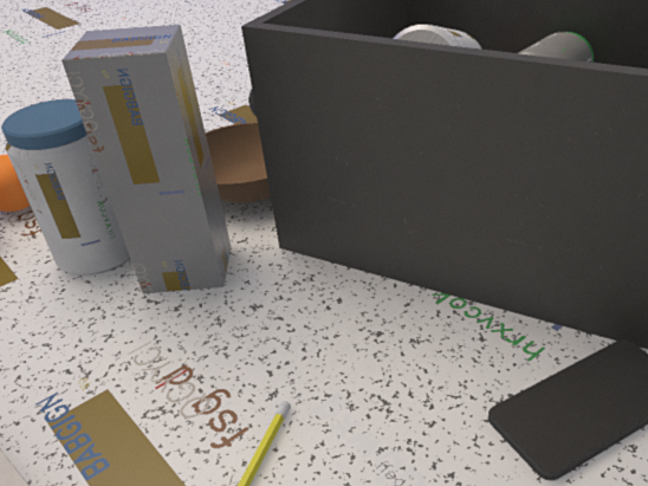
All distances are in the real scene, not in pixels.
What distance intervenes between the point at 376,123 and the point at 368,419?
230mm

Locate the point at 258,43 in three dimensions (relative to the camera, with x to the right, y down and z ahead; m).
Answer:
(-0.052, -0.161, 0.545)

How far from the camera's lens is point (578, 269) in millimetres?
498

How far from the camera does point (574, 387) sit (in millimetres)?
470

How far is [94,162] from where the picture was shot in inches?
23.93

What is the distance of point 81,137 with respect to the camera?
1.951ft

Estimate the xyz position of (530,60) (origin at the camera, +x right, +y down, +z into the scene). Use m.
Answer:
(0.138, -0.121, 0.435)

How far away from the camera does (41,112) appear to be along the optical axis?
0.61 m

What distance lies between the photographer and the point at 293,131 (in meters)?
0.58

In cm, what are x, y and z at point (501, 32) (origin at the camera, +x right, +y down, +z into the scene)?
(19.8, -23.3, 72.6)

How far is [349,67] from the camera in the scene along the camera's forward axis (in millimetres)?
511

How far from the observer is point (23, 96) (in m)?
1.07

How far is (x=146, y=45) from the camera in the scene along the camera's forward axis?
0.52m
